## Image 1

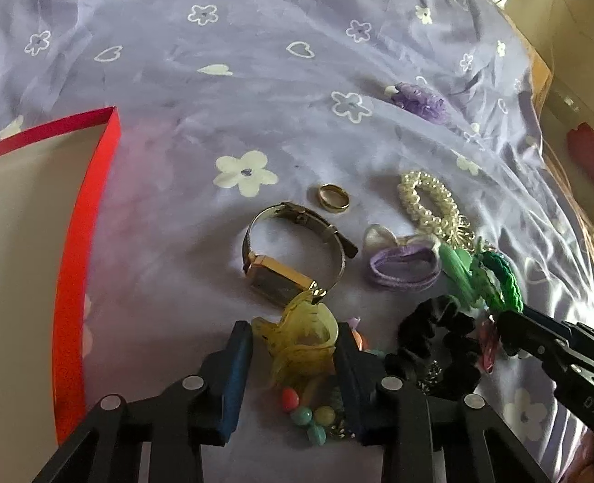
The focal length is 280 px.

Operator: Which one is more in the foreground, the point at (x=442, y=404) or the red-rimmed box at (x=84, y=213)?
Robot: I'd say the point at (x=442, y=404).
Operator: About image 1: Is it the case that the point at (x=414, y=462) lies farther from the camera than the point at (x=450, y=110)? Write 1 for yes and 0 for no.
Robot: 0
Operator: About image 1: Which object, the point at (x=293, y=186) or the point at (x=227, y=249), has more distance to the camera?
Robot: Probably the point at (x=293, y=186).
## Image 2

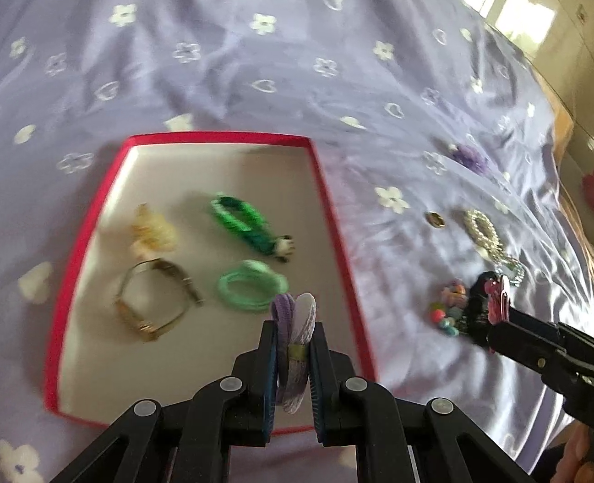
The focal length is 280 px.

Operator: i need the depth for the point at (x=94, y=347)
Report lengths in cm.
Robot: 14.9 centimetres from the camera.
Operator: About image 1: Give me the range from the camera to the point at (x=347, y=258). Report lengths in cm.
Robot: It's 16.4 centimetres away.
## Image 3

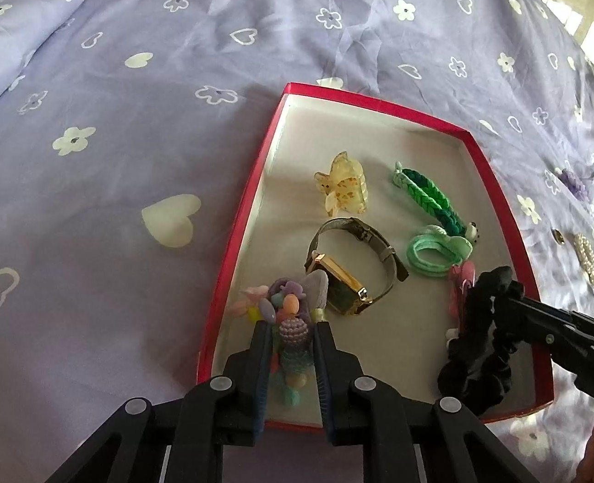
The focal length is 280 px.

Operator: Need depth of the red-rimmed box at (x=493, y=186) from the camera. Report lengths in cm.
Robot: Estimated at 21.7 centimetres.
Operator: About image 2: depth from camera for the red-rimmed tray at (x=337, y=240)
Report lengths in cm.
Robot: 22.4 centimetres or so.
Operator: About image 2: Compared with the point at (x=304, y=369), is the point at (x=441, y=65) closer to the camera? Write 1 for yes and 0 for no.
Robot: 0
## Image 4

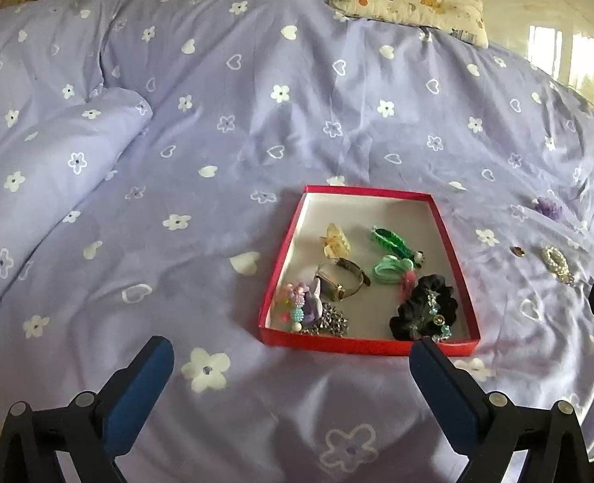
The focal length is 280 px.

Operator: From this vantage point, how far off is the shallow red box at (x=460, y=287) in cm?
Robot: 27.4 centimetres, roughly.
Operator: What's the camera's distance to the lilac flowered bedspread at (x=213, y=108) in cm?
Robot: It's about 58.3 centimetres away.
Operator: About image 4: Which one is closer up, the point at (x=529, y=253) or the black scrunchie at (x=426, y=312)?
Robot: The black scrunchie at (x=426, y=312).
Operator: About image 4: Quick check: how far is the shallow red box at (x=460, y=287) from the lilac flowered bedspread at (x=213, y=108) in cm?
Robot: Looks like 60.3 centimetres.
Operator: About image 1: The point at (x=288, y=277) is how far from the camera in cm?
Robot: Maybe 12.9 centimetres.
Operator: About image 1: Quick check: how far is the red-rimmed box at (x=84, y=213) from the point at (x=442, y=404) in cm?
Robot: They're about 17.8 centimetres apart.
